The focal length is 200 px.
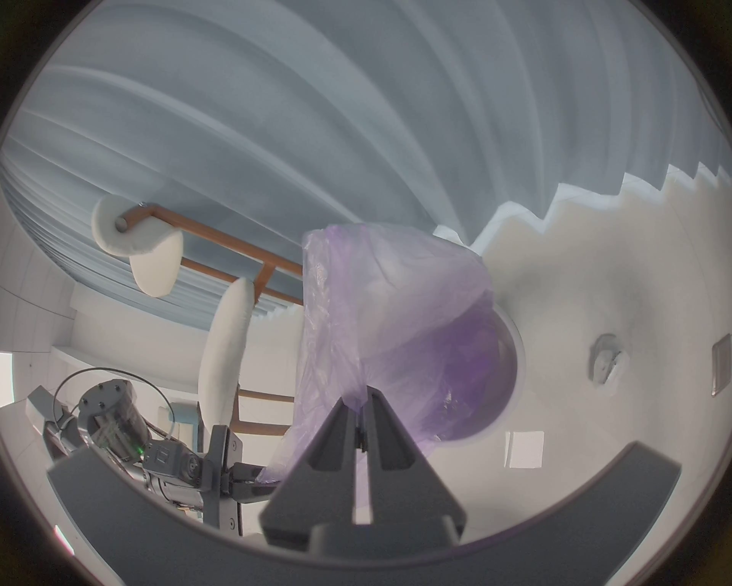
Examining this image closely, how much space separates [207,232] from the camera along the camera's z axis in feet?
1.084

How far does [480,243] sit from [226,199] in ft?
2.197

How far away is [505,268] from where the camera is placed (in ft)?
1.446

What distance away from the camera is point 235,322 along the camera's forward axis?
0.347m

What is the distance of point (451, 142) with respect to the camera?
0.929 ft

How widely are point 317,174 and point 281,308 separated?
99.8cm

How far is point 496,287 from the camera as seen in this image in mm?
447

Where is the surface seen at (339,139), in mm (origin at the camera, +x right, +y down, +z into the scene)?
(-52, -304, 326)

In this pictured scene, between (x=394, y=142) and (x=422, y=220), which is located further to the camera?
(x=422, y=220)

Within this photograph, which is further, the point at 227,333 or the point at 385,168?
the point at 385,168

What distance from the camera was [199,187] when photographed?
0.326 meters

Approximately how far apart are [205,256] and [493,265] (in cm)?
90.0

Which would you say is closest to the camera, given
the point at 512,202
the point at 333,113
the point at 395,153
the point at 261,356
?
the point at 333,113

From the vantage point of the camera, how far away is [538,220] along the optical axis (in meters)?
0.400

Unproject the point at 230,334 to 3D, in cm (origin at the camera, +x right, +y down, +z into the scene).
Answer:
(-25.9, 7.6, 33.0)

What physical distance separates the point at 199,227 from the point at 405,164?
0.450 metres

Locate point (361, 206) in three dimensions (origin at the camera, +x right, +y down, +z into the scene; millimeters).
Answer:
(-9, -202, 434)

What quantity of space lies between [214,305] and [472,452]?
5.113 feet

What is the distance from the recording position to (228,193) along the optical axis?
1.216 feet

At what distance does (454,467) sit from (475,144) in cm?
71.7

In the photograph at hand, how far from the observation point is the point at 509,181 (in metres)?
0.370

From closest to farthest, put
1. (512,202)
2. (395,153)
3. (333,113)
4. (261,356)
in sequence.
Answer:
(333,113) → (395,153) → (512,202) → (261,356)

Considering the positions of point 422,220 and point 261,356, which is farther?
point 261,356
